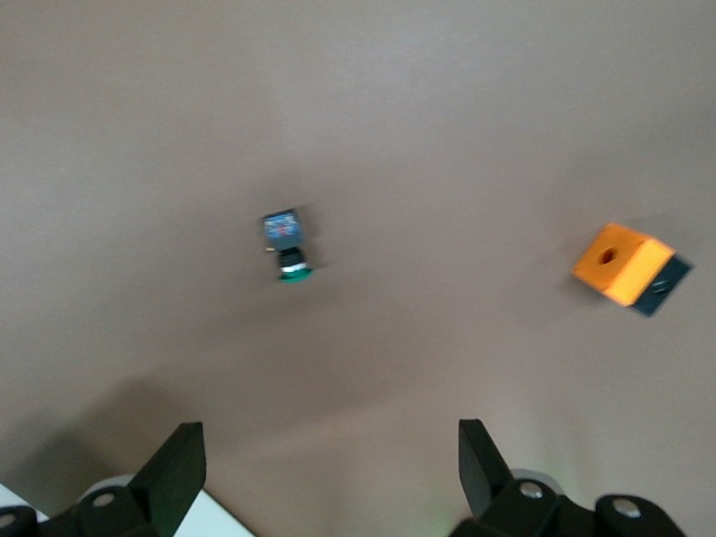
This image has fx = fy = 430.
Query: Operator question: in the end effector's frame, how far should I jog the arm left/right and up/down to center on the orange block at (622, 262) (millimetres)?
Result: The gripper should go 295 mm to the right and 33 mm up.
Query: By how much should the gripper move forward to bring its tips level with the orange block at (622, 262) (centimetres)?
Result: About 30.1 cm, forward only.
